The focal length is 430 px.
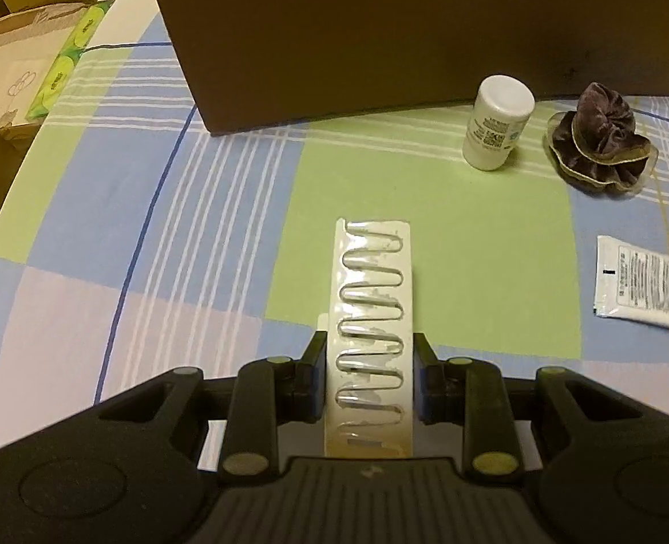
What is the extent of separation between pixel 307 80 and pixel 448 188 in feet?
0.29

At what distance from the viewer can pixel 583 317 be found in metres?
0.18

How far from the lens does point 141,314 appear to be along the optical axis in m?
0.19

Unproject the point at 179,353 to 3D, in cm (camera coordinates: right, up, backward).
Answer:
(-7.1, -3.8, -18.3)

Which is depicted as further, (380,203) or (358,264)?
(380,203)

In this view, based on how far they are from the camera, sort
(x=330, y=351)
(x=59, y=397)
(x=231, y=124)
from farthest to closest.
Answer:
1. (x=231, y=124)
2. (x=59, y=397)
3. (x=330, y=351)

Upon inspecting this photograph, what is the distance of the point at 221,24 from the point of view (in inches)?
5.95

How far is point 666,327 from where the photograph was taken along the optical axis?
175 millimetres

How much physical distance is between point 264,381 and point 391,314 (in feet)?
0.19

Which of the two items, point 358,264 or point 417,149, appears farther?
point 417,149

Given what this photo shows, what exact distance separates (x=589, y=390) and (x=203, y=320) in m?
0.16

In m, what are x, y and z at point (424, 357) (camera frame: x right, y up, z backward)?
(0.026, -0.025, -0.123)

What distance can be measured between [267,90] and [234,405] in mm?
162

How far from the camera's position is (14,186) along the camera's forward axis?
0.725 feet

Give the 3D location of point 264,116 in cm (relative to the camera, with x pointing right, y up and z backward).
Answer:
(-3.8, 8.2, -21.6)

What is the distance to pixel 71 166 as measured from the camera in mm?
223

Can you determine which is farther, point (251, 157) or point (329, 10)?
point (251, 157)

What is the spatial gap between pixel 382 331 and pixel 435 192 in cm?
9.8

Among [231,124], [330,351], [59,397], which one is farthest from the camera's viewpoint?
[231,124]

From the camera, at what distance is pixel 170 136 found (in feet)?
0.74

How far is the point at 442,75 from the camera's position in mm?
203

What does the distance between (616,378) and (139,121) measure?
300mm

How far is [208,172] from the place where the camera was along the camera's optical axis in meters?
0.22
